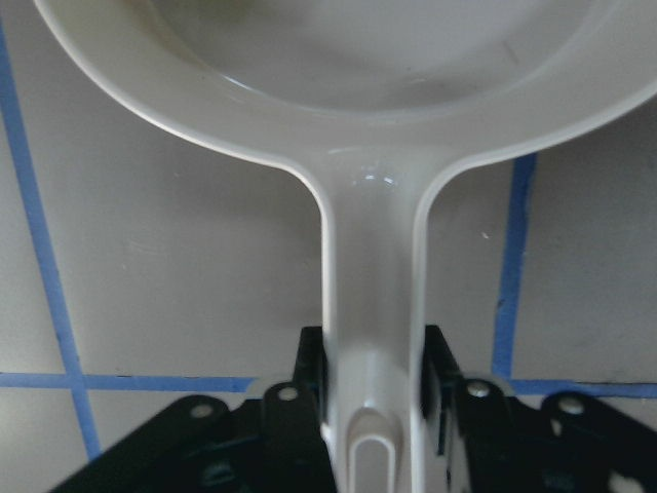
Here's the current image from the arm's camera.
Tell me the distance from the viewpoint to the spot at x=112, y=247. Report lengths in cm. No need to be exact. Answer in a sentence.
It's 24 cm away.

Determine whether the spot at x=348, y=479 is located at a distance greater than 9.3 cm from the camera.
yes

Please verify whether the lens is less than 40 cm from the spot at x=516, y=95.
yes

